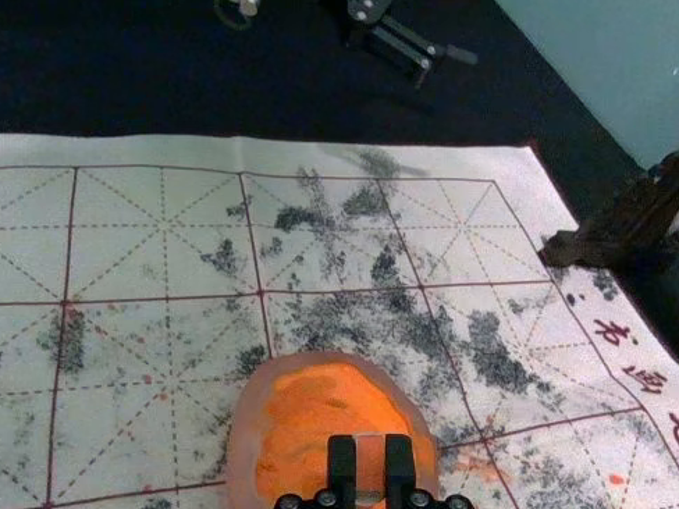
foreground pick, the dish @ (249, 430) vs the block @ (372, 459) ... block
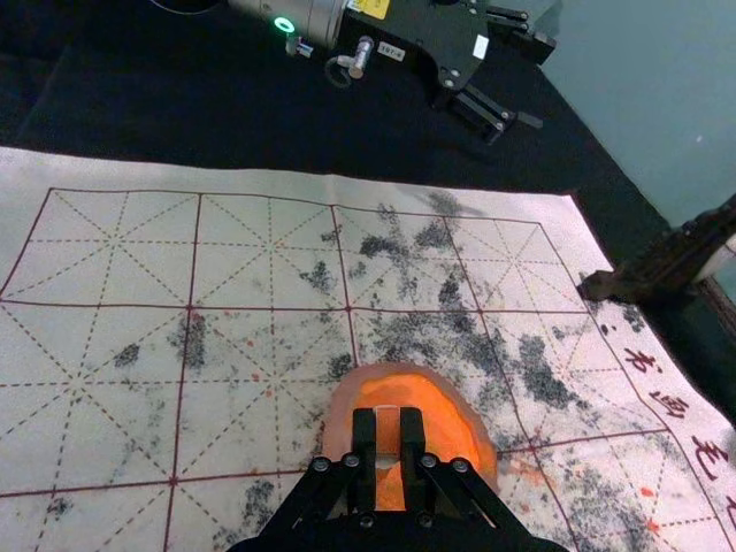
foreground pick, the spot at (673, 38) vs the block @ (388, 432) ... block @ (388, 432)
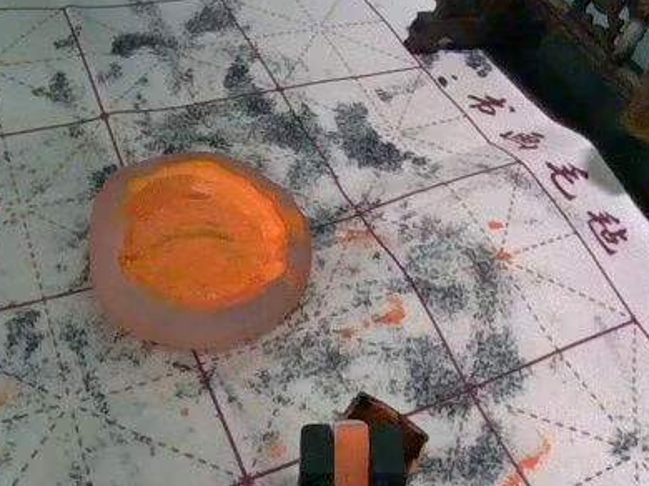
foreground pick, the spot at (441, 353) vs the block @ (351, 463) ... block @ (351, 463)
